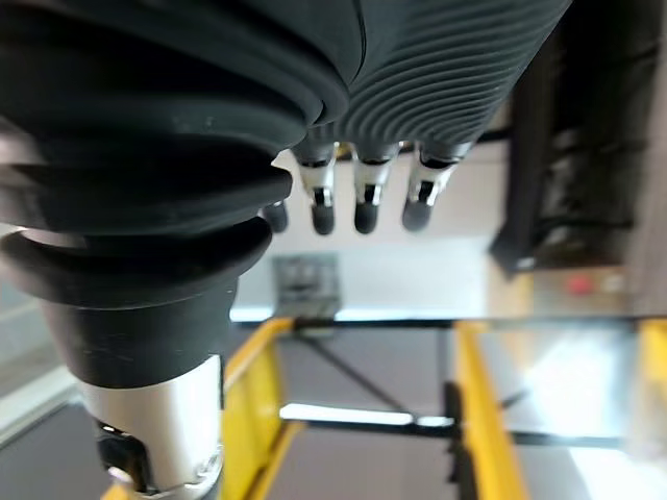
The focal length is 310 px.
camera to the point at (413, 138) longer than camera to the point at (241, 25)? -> yes
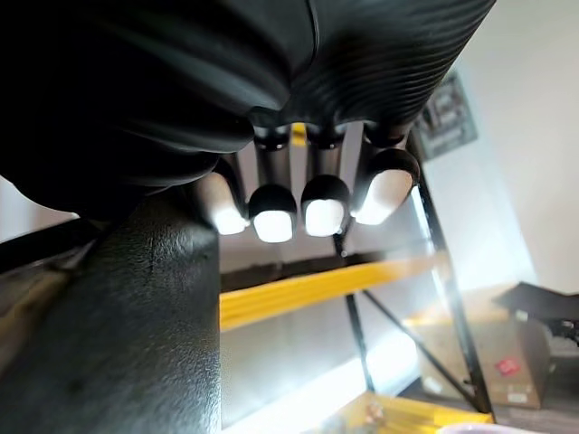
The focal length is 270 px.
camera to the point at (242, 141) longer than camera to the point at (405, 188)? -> no
